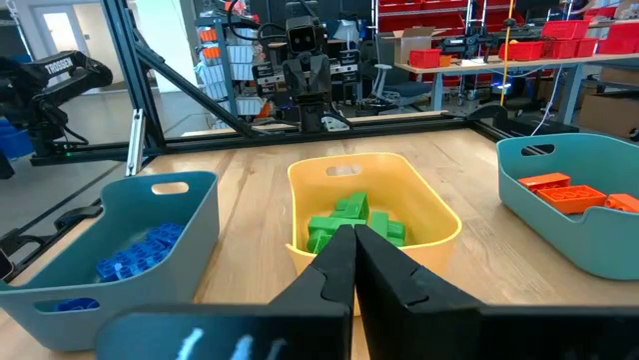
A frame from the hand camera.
<question>Which is the far one, the point at (x=580, y=158) or the point at (x=302, y=340)?</question>
<answer>point at (x=580, y=158)</answer>
<question>Out of the point at (x=534, y=73) and the point at (x=554, y=48), which is closer in?</question>
<answer>point at (x=554, y=48)</answer>
<question>Find the depth of the point at (x=232, y=86). [m] Number only.</question>
<answer>2.64</answer>
<question>Given 2 metres, is the point at (x=39, y=31) nearer the camera than that? Return a boolean.</question>
<answer>false</answer>
